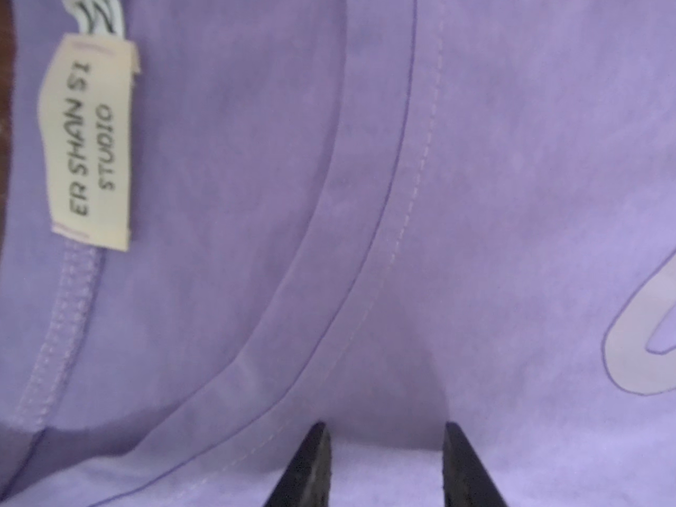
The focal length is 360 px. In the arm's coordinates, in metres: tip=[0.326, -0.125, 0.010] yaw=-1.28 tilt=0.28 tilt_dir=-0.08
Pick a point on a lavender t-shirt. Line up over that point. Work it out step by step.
Lavender t-shirt: pixel (515, 165)
Going straight down, the gripper lands at: (380, 436)
Error right in the picture ≈ 0.032 m
Error up in the picture ≈ 0.068 m
Picture right, in the arm's axes = (cos(yaw), sin(yaw)) = (cos(-1.28), sin(-1.28)) = (0.287, -0.958)
Picture up, in the arm's axes = (-sin(yaw), cos(yaw)) = (0.958, 0.287)
Move = error right · picture right + error up · picture up = 0.032 · (0.287, -0.958) + 0.068 · (0.958, 0.287) = (0.074, -0.011) m
Target = tip + move = (0.326, -0.125) + (0.074, -0.011) = (0.400, -0.136) m
Distance to move = √(0.074² + (-0.011)²) = 0.075 m
Lined up already (within 0.02 m)? 0.075 ≥ 0.02, so no
